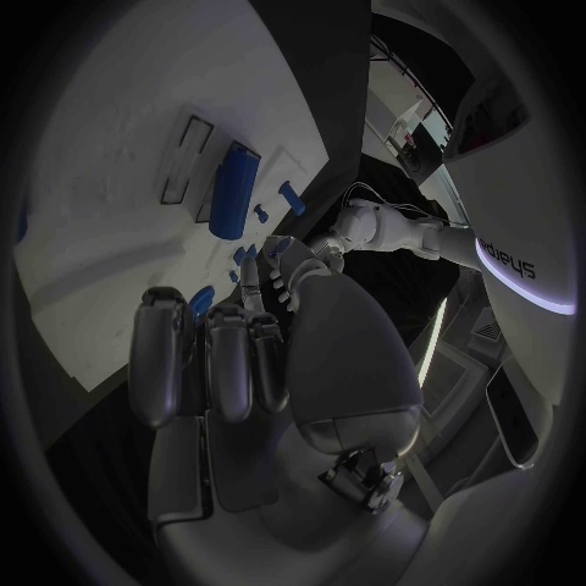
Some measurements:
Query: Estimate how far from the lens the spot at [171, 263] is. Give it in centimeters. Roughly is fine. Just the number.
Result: 15
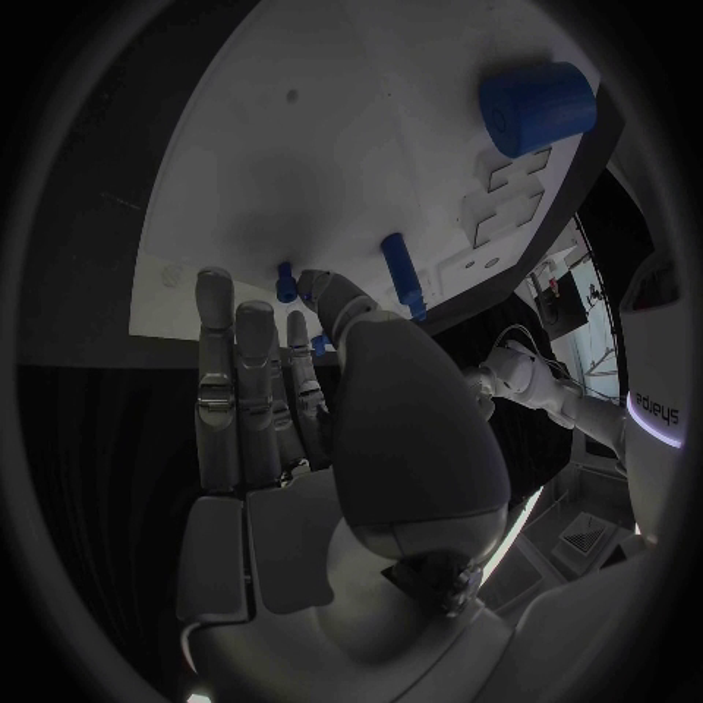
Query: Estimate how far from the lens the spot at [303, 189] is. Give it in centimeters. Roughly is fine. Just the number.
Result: 8
